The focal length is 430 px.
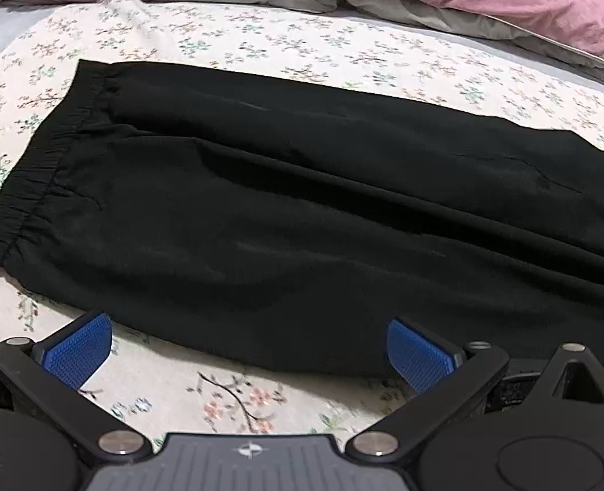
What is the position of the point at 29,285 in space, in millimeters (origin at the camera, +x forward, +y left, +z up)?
(250, 183, -30)

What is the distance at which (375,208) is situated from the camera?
325 mm

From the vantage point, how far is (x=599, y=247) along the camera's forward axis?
12.77 inches

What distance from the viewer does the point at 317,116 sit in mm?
369

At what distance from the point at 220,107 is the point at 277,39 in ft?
0.85

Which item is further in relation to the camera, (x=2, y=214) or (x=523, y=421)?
(x=2, y=214)

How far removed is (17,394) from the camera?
0.230ft

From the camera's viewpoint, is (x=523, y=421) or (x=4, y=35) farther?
(x=4, y=35)

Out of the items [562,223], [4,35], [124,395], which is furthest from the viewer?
[4,35]

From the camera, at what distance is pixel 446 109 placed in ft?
1.45

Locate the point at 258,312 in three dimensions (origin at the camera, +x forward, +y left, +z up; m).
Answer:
(0.258, 0.026, -0.041)

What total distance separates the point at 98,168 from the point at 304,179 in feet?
0.56

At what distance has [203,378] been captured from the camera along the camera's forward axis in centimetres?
24.0

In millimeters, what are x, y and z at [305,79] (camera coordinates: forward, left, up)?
(486, -7, 197)

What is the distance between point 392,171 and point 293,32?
0.35 m

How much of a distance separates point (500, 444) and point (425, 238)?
0.26m

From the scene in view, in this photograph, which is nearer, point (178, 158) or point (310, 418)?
point (310, 418)

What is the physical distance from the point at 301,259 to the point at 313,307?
0.04 m

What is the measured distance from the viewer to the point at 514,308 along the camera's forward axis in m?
0.27

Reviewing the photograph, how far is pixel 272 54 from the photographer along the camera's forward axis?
518mm

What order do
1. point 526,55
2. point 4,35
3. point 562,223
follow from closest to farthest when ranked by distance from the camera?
point 562,223 → point 4,35 → point 526,55

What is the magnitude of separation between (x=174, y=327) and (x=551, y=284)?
273mm

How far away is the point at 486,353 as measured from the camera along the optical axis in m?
0.09
